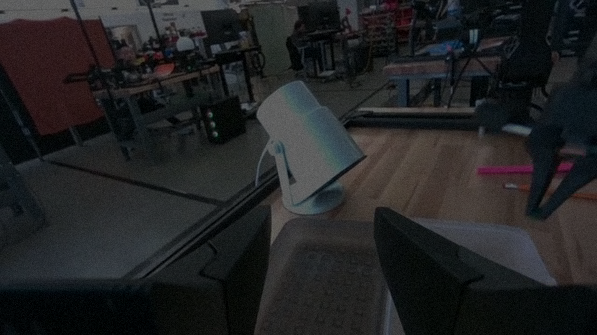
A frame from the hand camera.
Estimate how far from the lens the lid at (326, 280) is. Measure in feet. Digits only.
1.1
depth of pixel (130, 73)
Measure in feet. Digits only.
11.2
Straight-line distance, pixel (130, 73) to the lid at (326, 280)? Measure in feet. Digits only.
12.6
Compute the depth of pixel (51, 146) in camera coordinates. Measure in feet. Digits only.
14.6
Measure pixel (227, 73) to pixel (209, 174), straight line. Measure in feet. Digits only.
8.6
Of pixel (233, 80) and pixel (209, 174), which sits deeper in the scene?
pixel (233, 80)
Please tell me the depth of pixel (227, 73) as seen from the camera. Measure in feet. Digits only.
16.7
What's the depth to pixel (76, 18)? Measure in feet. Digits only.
12.4
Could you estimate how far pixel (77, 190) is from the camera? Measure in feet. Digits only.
10.8
